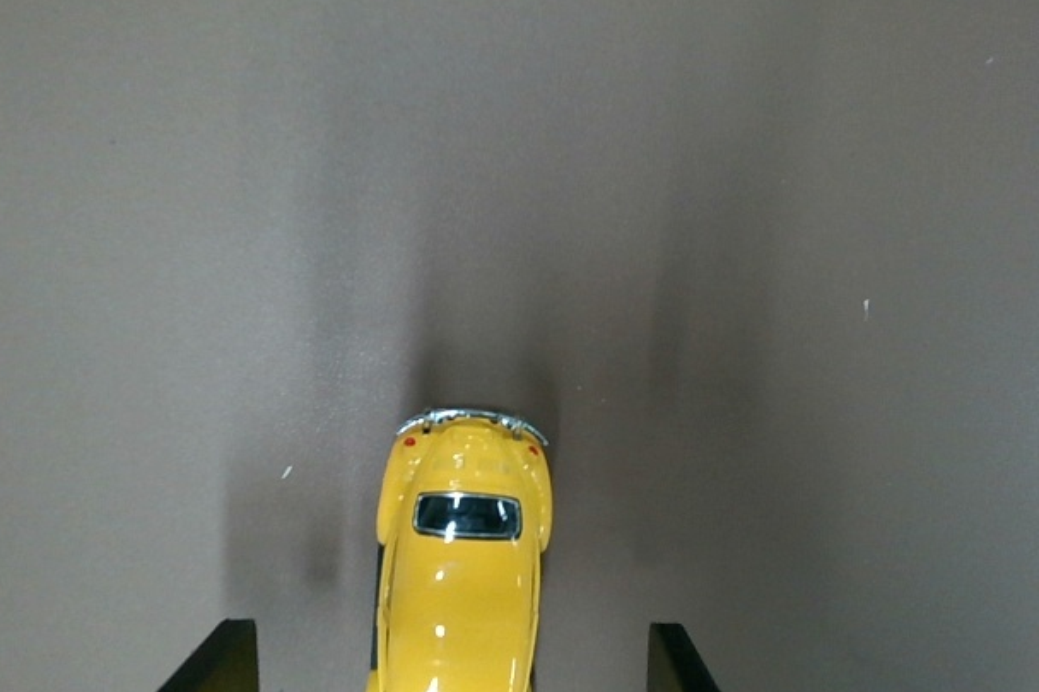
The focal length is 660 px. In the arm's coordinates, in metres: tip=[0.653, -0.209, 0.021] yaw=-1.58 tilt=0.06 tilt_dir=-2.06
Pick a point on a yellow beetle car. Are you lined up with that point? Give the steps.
Yellow beetle car: pixel (457, 607)
Going straight down, the gripper lands at: (455, 635)
Gap right in the image ≈ 0.001 m
Gap up in the image ≈ 0.013 m
Image right, in the arm's axes = (cos(yaw), sin(yaw)) = (cos(-1.58), sin(-1.58)) = (-0.009, -1.000)
Image up, in the arm's axes = (-sin(yaw), cos(yaw)) = (1.000, -0.009)
Move = gap right * image right + gap up * image up = 0.001 * (-0.009, -1.000) + 0.013 * (1.000, -0.009) = (0.013, -0.001) m
New position = tip + move = (0.653, -0.209) + (0.013, -0.001) = (0.666, -0.210) m
Length of the move = sqrt(0.013^2 + (-0.001)^2) = 0.013 m
Lined up (within 0.02 m)? 0.013 < 0.02, so yes
